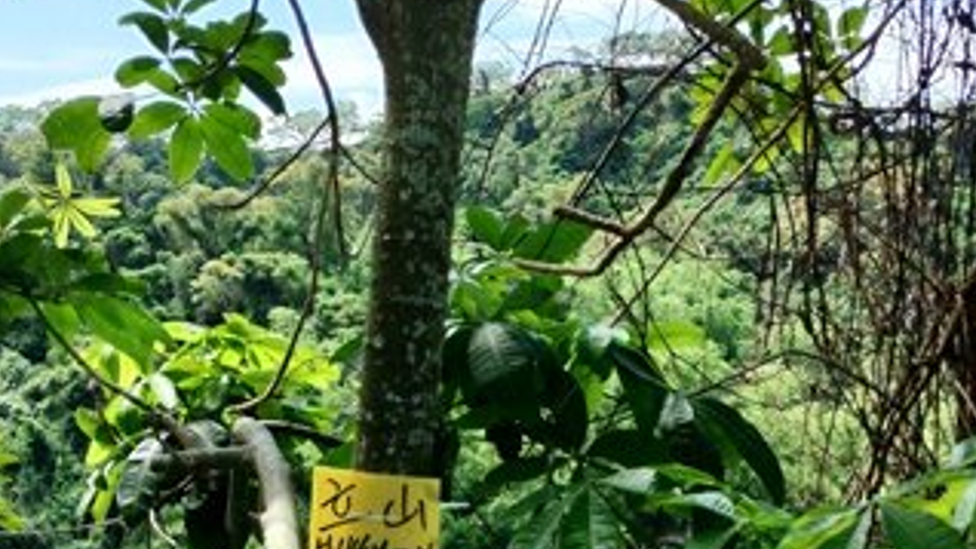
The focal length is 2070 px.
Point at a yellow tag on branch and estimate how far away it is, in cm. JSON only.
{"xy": [375, 519], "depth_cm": 200.6}
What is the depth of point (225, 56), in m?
2.553
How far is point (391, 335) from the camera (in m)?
2.026
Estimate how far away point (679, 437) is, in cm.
245.2
